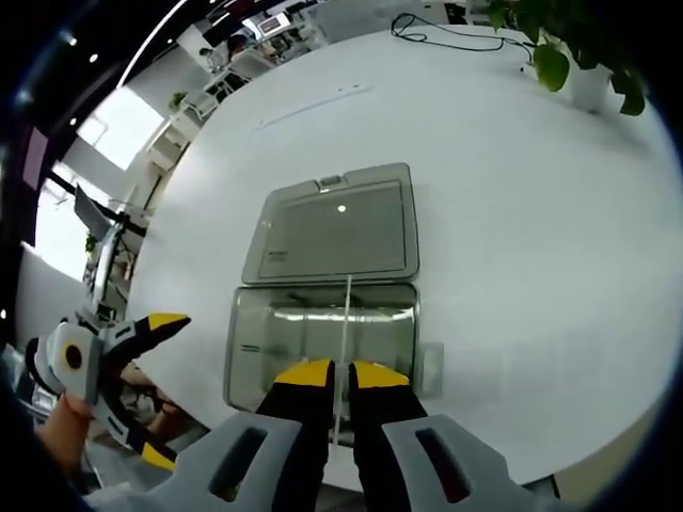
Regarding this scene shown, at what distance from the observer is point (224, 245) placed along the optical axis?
0.302 metres

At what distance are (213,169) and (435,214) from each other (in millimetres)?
489

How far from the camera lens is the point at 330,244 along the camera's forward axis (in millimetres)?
199

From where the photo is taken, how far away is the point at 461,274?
16.9cm

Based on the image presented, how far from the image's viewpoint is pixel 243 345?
19.0 centimetres

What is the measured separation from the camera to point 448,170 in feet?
0.679

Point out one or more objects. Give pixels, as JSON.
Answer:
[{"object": "thin clear plastic divider", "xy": [347, 302]}]

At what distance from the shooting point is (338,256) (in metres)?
0.189

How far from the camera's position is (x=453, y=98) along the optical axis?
0.802ft

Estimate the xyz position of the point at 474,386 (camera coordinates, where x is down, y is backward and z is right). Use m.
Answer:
(0.096, -0.132, 0.101)

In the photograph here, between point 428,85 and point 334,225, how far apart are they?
0.311 metres

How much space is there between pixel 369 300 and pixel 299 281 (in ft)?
0.196

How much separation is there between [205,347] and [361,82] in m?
0.531

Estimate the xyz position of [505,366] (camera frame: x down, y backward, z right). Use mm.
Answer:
(81, -127, 126)

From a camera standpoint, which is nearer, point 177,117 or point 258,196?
point 258,196

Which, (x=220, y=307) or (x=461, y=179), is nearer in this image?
(x=461, y=179)

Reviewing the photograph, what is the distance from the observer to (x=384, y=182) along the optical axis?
0.204 metres

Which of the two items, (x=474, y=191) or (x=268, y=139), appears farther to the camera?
(x=268, y=139)
